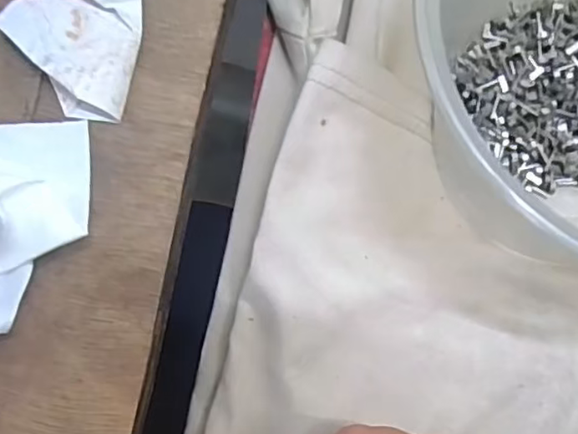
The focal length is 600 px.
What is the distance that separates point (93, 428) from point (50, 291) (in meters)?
0.044

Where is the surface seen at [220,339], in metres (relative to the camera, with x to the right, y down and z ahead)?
(-0.025, 0.045, 0.213)

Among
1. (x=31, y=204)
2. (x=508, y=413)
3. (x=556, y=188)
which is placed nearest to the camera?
(x=31, y=204)

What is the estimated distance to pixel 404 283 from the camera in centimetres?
20.5

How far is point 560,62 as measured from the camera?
228 mm

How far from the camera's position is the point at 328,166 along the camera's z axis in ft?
0.692

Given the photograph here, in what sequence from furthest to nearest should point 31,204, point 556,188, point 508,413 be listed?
point 556,188 → point 508,413 → point 31,204

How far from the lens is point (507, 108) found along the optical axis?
0.225 metres

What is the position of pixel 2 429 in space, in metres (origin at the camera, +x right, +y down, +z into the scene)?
(-0.088, 0.065, 0.176)

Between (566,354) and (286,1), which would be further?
(286,1)

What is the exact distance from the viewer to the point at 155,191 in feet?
0.624

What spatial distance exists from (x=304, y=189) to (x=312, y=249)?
21mm

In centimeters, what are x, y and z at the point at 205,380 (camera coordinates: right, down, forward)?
(-3.0, 6.0, 21.2)

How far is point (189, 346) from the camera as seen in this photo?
0.695 ft

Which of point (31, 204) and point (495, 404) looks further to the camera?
point (495, 404)

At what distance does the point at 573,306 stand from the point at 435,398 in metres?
0.058

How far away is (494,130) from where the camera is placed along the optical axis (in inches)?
8.83

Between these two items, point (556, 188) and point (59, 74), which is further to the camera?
point (556, 188)

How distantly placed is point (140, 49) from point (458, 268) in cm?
12.8

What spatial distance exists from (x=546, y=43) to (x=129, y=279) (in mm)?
173

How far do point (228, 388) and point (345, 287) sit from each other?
0.054 m

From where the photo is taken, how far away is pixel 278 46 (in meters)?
0.237

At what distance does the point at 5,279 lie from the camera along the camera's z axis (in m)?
0.176
